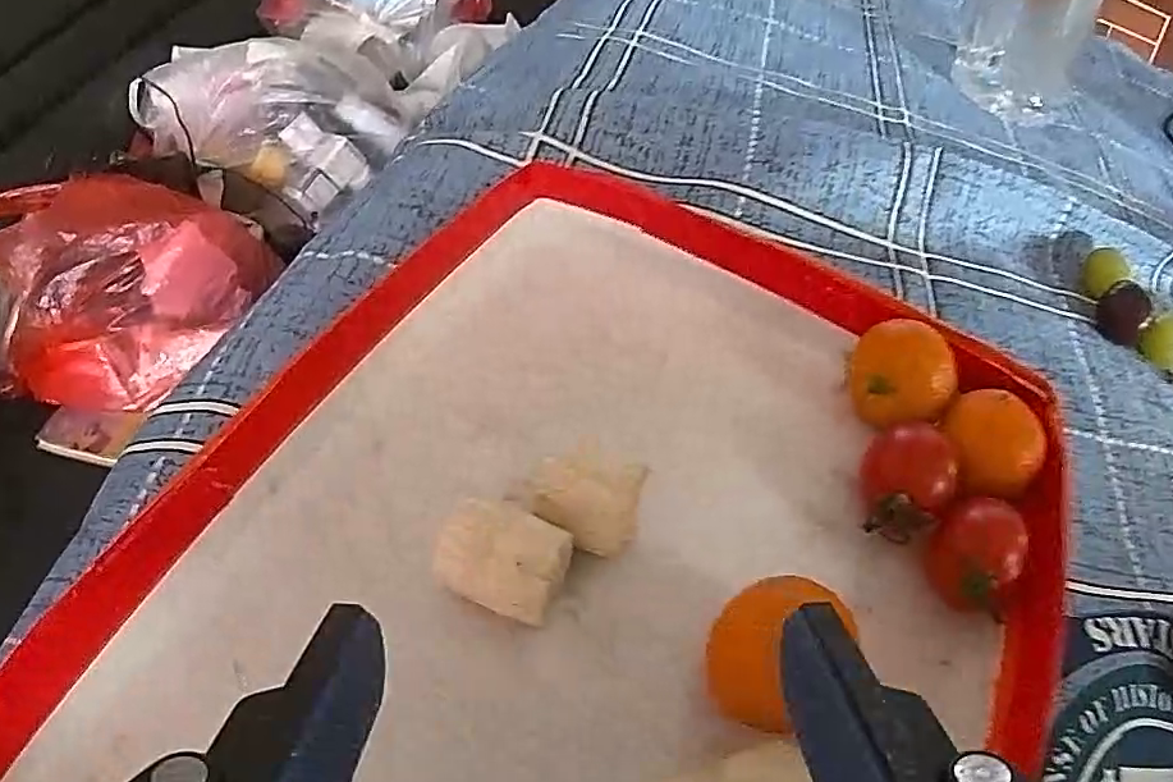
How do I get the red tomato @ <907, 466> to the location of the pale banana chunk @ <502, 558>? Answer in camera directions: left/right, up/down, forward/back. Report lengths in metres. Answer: left: 0.108 / down: 0.018 / back: 0.026
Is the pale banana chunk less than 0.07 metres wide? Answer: yes
